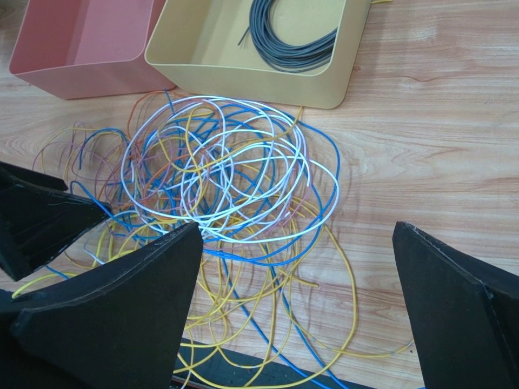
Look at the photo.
From the tips of the fingers, how far forward along the approach axis is the pink tray seen at (86,73)?
Answer: The approach-axis offset between the TCP and the pink tray seen at (86,73) is 23.8 cm.
is the gripper right of the pink tray seen at (86,73)
True or false?
Answer: true
Is the yellow tray seen at (194,53) still farther away than 20 cm along the line the tool tip is pointing? True or false?
Answer: true
Say whether the arm needs to shift left or right to align with the yellow tray seen at (194,53).
Answer: In the photo, the yellow tray seen at (194,53) is found to the left of the gripper.
